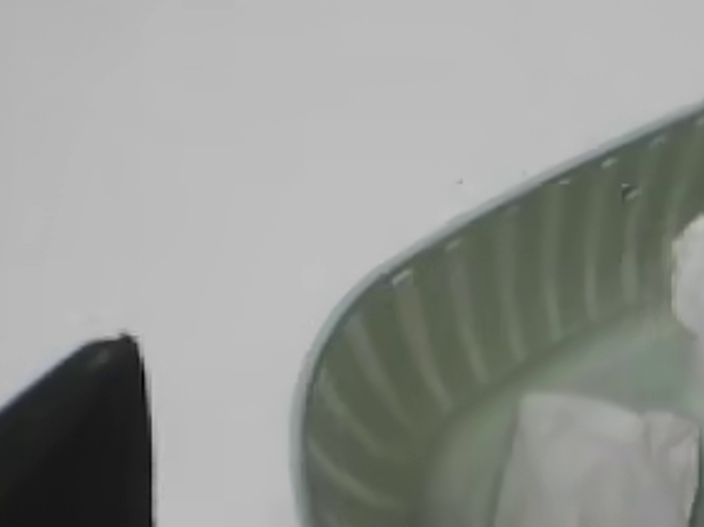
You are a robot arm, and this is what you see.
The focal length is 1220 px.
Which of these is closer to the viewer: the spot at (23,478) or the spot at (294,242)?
The spot at (23,478).

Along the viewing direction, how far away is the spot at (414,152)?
About 0.368 meters.

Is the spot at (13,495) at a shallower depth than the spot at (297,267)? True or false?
True.

